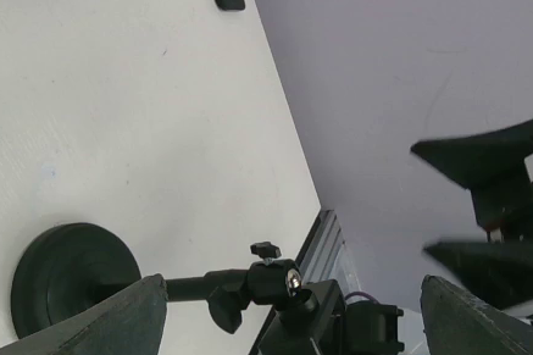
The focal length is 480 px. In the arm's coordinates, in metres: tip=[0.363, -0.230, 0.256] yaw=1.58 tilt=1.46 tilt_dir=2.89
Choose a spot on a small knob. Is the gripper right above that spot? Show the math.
Small knob: at (266, 251)
Where the gripper would land: left of the image
Offset right in the image ≈ 0.118 m
Offset up in the image ≈ 0.062 m
Image right, in the arm's axes = (cos(yaw), sin(yaw)) = (cos(1.58), sin(1.58)) = (-0.009, 1.000)
Image up, in the arm's axes = (-sin(yaw), cos(yaw)) = (-1.000, -0.009)
Move = offset right × image right + offset up × image up = 0.118 × (-0.009, 1.000) + 0.062 × (-1.000, -0.009) = (-0.063, 0.117) m
Goal = tip + move = (0.363, -0.230) + (-0.063, 0.117) = (0.300, -0.113) m
Length of the move = √((-0.063)² + 0.117²) = 0.133 m
Lined up (within 0.02 m)? 0.133 ≥ 0.02, so no
